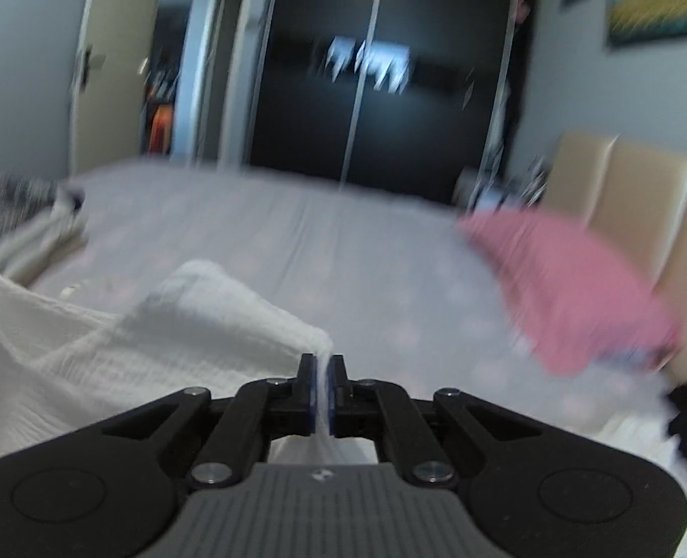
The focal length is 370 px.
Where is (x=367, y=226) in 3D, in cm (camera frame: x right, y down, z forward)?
(7.6, -16.9, 120.7)

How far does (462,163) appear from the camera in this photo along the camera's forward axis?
7.765ft

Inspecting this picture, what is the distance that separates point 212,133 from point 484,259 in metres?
3.517

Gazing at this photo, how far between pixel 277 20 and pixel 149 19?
966 millimetres

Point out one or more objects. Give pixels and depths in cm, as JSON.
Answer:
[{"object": "pink pillow", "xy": [566, 288], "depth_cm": 76.2}, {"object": "dark sliding-door wardrobe", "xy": [379, 61], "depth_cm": 216.7}]

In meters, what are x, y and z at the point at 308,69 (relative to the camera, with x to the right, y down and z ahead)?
(-0.218, -1.393, 2.230)

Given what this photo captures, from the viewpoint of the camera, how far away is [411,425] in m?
0.075

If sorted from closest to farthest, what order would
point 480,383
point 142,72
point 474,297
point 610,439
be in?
1. point 610,439
2. point 480,383
3. point 474,297
4. point 142,72

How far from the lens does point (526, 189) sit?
1857 mm

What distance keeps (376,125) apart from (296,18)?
93.1 cm

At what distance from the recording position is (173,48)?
3.175 metres

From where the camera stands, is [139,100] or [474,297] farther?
[139,100]

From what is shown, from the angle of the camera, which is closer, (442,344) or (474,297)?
(442,344)

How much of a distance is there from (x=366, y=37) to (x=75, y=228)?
2190mm

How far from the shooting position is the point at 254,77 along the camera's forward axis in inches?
88.17

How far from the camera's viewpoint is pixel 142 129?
2512 mm

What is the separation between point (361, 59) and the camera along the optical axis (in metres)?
2.174

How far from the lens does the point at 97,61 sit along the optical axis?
1659mm
